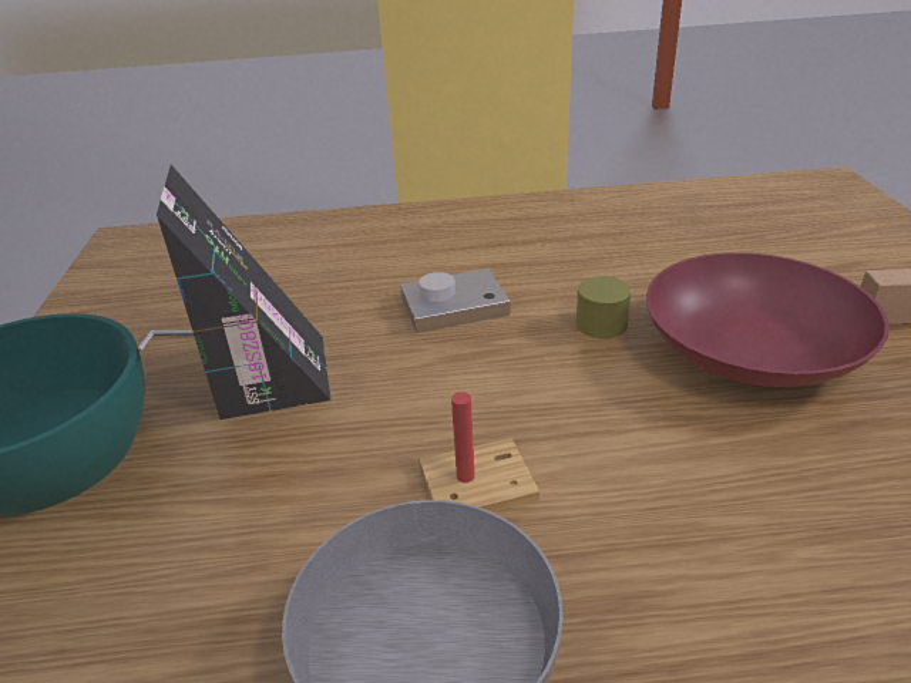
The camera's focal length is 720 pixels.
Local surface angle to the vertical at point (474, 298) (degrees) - 90°
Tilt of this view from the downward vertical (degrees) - 55°
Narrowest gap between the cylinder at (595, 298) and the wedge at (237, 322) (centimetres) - 21.8 centimetres
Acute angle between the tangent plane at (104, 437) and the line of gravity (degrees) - 11°
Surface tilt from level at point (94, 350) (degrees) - 77°
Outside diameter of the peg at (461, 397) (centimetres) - 1.2 centimetres
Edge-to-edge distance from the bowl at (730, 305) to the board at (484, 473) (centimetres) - 14.6 centimetres
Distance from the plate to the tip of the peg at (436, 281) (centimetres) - 1.2 centimetres
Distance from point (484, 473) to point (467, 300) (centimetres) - 20.8 centimetres
